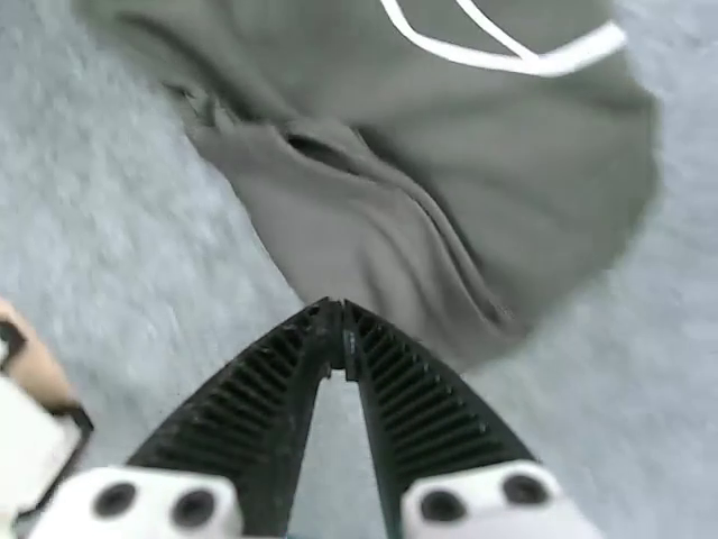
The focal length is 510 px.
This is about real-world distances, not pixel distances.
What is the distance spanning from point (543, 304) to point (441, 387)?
0.451ft

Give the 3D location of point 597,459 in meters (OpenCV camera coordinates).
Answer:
(0.127, 0.102, 0.265)

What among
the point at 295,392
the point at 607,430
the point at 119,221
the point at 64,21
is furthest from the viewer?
the point at 607,430

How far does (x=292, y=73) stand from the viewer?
0.592ft

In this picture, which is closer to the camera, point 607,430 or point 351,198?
point 351,198

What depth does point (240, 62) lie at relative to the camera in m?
0.178

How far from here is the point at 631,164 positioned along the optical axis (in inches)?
7.65

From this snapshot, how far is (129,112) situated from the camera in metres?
0.188

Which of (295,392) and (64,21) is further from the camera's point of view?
(64,21)

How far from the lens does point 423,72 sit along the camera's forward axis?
18.0cm

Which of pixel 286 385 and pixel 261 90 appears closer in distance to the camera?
pixel 286 385

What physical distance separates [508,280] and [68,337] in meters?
0.198

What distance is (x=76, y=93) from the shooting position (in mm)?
185

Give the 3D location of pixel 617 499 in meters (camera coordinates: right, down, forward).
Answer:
(0.144, 0.129, 0.279)

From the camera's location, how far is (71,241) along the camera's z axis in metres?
0.212

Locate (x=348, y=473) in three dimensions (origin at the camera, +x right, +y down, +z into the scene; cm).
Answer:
(-0.3, 11.2, 27.2)

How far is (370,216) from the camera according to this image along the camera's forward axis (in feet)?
0.659

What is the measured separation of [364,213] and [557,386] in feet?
0.422

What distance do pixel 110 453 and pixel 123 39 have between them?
201 millimetres

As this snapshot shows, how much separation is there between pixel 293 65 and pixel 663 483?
28.2 centimetres

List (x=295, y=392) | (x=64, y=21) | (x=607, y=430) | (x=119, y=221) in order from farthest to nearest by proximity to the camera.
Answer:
(x=607, y=430) → (x=119, y=221) → (x=64, y=21) → (x=295, y=392)

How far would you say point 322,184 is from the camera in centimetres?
19.4

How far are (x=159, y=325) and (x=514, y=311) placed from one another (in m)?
0.157
